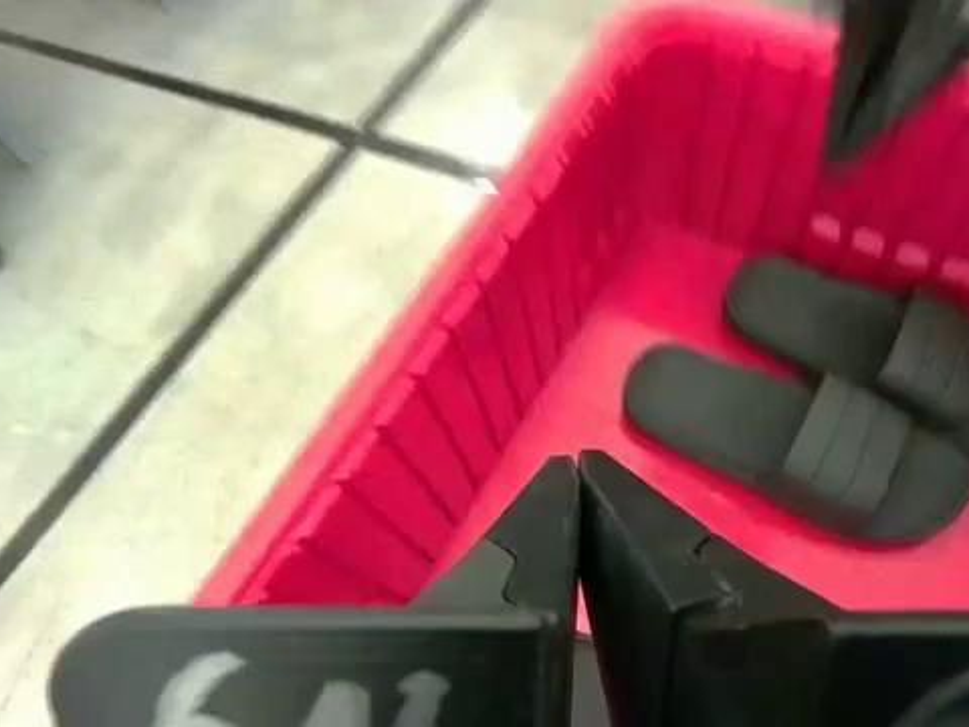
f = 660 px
Of the black slide @ column 828, row 451 and the strap @ column 935, row 372, which object has the smaller physical size?

strap

In this wrist photo, which way must the black slide @ column 828, row 451 be shifted sideways to sit at the horizontal centre?

left

As the camera sees it, how much left or right, up or down, and forward or back does the strap @ column 935, row 372 need to travel to get to the black slide @ column 828, row 451? I need it in centimeters. Use signs: + is right and down and forward.

(-8.1, 5.1, -1.5)

